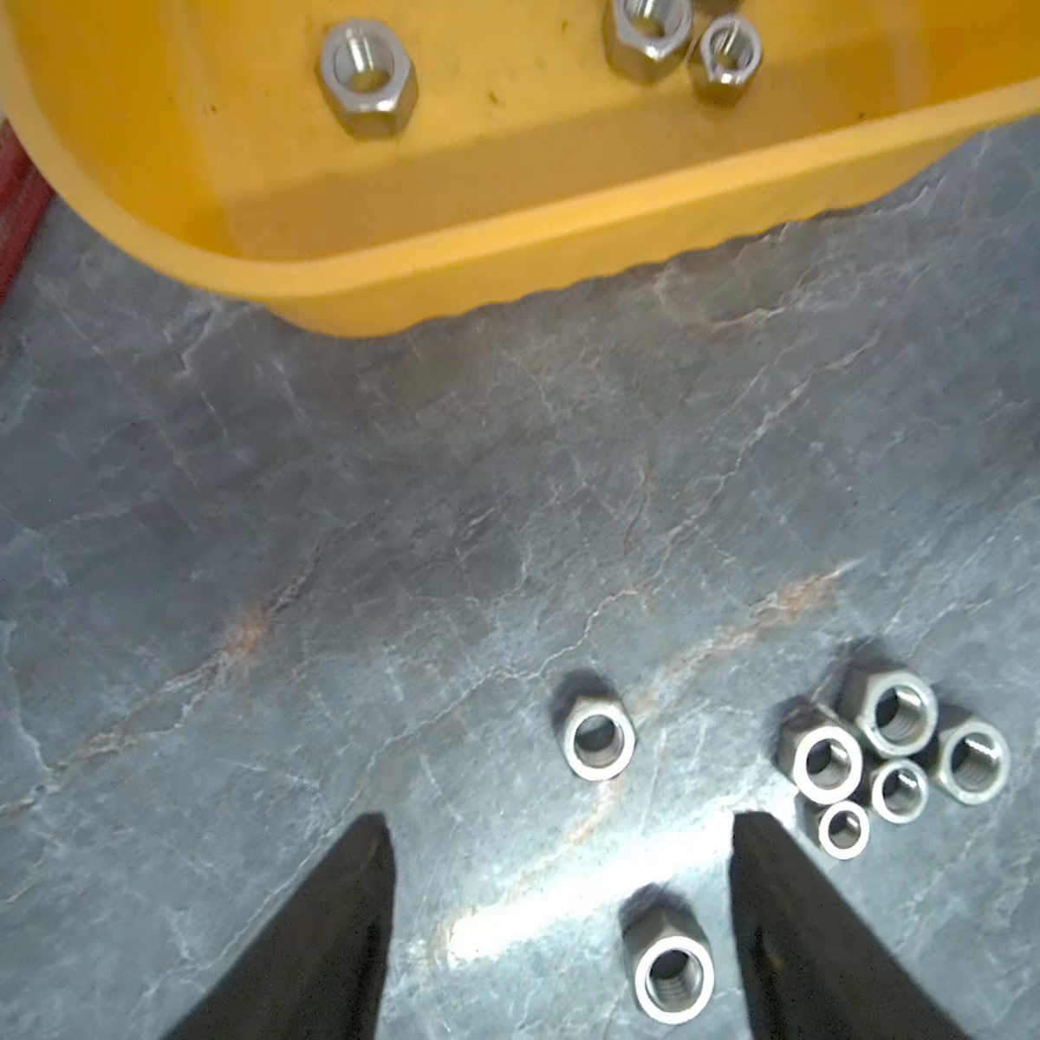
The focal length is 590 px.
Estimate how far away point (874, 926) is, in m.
0.186
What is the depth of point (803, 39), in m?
0.187
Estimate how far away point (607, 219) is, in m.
0.114
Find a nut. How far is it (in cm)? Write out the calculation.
Pixel: (371, 84)
Edge pixels: (326, 95), (412, 63)
Size in pixels = √((412 - 326)² + (95 - 63)²) = 92 px
True size ≈ 2.5 cm
Distance = focal length × true size / size in pixels = 590 × 2.5 / 92 = 16.0 cm
